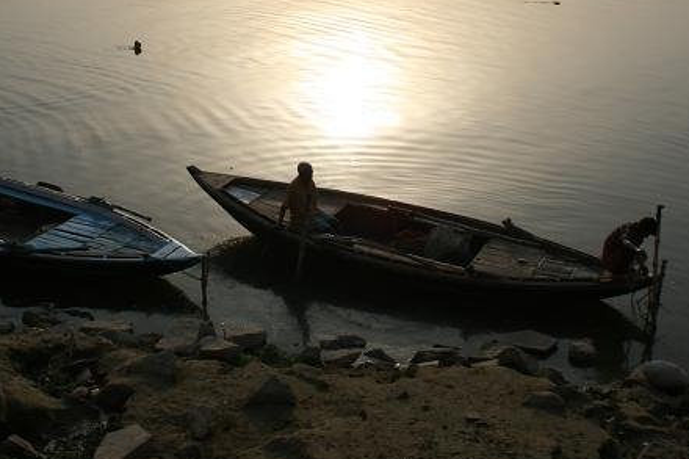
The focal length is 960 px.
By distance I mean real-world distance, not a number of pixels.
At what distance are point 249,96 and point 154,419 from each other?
17.0 m

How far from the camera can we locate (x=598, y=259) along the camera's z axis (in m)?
16.0

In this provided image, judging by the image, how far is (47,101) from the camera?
25284 millimetres

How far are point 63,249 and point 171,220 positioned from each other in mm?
3739

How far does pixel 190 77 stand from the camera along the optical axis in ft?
91.5

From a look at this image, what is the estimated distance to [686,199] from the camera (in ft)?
66.8

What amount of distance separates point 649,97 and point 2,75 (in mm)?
18393

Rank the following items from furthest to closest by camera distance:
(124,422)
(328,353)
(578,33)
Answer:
1. (578,33)
2. (328,353)
3. (124,422)

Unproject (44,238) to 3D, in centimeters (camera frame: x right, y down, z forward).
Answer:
(-498, 15, 1586)

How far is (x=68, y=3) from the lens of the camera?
1454 inches

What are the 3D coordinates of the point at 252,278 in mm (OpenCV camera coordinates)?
(-1616, 851, 16940)

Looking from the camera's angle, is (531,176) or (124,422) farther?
(531,176)

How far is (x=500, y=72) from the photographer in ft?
95.6

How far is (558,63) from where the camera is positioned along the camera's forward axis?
3063cm

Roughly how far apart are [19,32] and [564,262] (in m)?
23.3

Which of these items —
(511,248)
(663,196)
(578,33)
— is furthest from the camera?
(578,33)

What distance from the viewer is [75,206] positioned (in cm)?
1685

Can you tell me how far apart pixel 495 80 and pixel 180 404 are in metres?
20.0

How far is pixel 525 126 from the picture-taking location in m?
24.5

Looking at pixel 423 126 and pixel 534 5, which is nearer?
pixel 423 126

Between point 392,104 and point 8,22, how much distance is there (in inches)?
632

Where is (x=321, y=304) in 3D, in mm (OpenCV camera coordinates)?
(-383, 1253, 16145)

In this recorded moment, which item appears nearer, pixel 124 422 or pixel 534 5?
pixel 124 422
